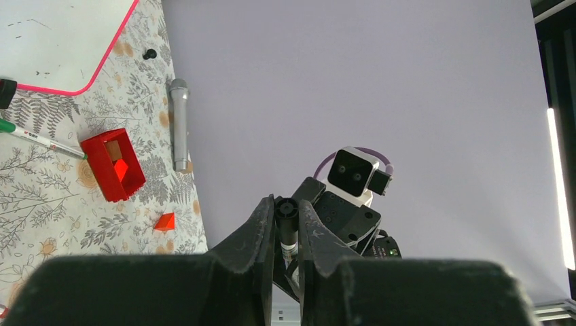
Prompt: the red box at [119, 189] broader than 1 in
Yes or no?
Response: yes

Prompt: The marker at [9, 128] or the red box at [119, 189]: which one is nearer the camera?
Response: the marker

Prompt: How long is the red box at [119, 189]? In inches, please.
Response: 4.1 in

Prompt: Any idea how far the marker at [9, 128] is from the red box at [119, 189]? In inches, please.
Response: 6.1 in

